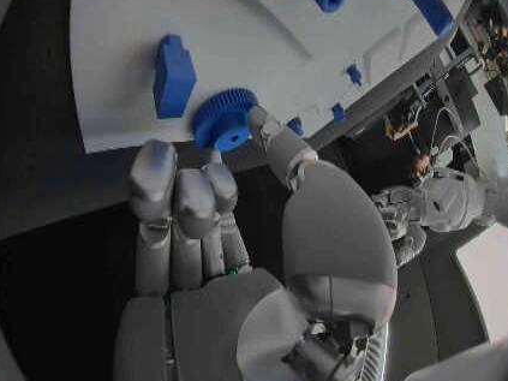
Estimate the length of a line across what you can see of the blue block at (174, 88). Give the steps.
True span ≈ 3.1 cm
Edge pixels: (174, 35), (174, 117)
Span in pixels = 117 - 35 = 82 px
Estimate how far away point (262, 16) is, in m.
0.070
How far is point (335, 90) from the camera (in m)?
0.198
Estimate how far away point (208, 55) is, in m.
0.079
